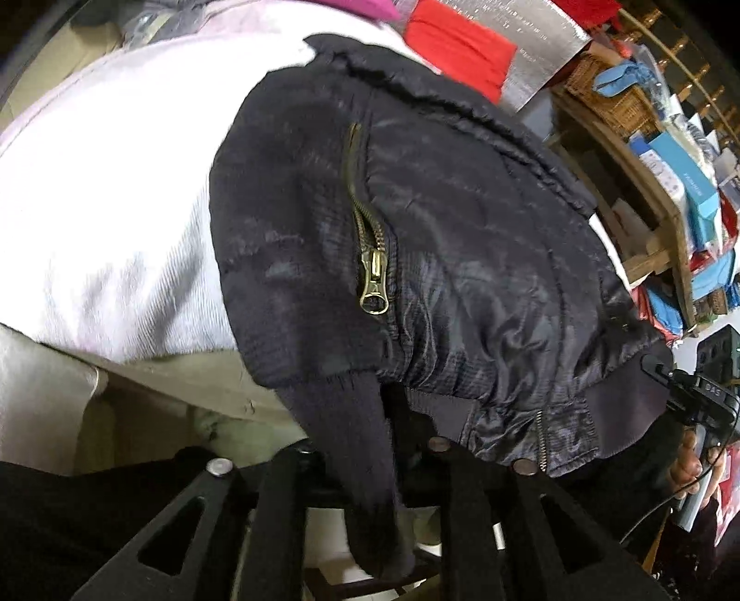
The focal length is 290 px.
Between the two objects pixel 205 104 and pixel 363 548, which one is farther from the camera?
pixel 205 104

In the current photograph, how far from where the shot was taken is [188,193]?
0.117 metres

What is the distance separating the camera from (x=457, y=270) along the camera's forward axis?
14.1 centimetres

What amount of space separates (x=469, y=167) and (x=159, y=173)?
227 mm

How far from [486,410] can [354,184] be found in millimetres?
159

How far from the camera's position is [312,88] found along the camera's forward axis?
141mm

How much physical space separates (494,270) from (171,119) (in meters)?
0.248

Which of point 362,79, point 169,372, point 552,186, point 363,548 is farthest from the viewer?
point 552,186

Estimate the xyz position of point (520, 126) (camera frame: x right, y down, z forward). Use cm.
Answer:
(20.5, -25.8, 27.9)

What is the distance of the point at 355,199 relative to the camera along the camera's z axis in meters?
0.131

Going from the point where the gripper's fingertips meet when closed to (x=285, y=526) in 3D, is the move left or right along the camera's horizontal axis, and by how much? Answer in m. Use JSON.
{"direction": "left", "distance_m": 0.019}

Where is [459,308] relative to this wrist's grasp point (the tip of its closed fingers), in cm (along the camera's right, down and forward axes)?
(4.5, -3.9, 0.5)

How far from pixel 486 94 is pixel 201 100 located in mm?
936

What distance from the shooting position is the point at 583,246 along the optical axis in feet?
0.963

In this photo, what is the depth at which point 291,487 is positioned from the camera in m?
0.063

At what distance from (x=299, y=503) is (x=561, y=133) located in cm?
152.2

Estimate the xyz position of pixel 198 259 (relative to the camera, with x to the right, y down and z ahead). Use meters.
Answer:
(-0.081, -0.028, 0.117)

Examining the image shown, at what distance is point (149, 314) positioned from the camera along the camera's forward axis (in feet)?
0.352

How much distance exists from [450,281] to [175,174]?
0.166 m

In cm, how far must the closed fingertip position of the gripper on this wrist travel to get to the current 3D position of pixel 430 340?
3.8

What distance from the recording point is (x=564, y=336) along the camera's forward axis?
6.65 inches

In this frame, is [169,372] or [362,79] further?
[362,79]

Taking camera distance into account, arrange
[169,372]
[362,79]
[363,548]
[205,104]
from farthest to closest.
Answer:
1. [362,79]
2. [205,104]
3. [169,372]
4. [363,548]

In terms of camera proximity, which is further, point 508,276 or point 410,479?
point 508,276

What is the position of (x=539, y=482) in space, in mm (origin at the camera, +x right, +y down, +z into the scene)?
(52, 51, 64)

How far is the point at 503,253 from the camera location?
0.159 metres

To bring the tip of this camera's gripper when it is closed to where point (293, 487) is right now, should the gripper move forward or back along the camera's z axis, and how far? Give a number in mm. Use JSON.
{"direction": "back", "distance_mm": 68}
